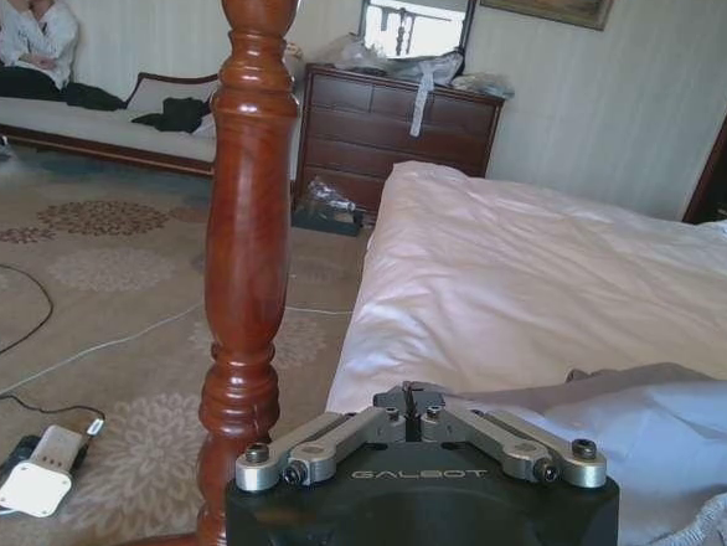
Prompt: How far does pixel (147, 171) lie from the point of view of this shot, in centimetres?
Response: ~347.2 centimetres

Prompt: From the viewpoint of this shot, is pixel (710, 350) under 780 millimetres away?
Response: Yes

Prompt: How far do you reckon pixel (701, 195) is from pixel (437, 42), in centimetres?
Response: ~211.6 centimetres

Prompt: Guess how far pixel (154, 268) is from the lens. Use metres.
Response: ~2.067 metres

